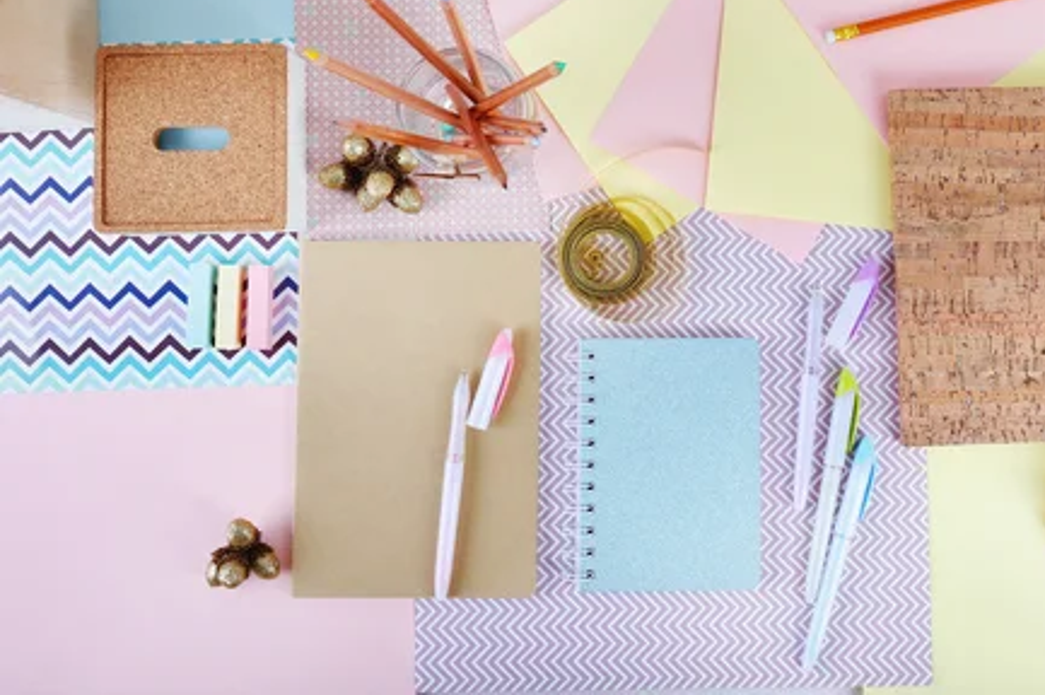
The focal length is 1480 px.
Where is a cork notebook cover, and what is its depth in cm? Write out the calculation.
Pixel: (1019, 266)
Edge pixels: (1007, 90), (1029, 440)
Apparent size = sqrt((1029 - 1007)^2 + (440 - 90)^2) = 351 px
Real size ≈ 20.7 cm
Distance from the camera = focal length * real size / apparent size = 1480 * 20.7 / 351 = 87.3 cm
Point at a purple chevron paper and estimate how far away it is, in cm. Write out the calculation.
Pixel: (734, 618)
Edge pixels: (594, 686), (879, 232)
Apparent size = sqrt((879 - 594)^2 + (686 - 232)^2) = 536 px
Real size ≈ 32.2 cm
Distance from the camera = focal length * real size / apparent size = 1480 * 32.2 / 536 = 88.9 cm
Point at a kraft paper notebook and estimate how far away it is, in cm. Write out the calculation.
Pixel: (406, 413)
Edge pixels: (406, 597), (418, 244)
Apparent size = sqrt((418 - 406)^2 + (597 - 244)^2) = 353 px
Real size ≈ 21.0 cm
Distance from the camera = focal length * real size / apparent size = 1480 * 21.0 / 353 = 88.0 cm
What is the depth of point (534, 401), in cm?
88.4
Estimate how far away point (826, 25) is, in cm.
89.2
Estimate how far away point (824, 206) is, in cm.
89.0
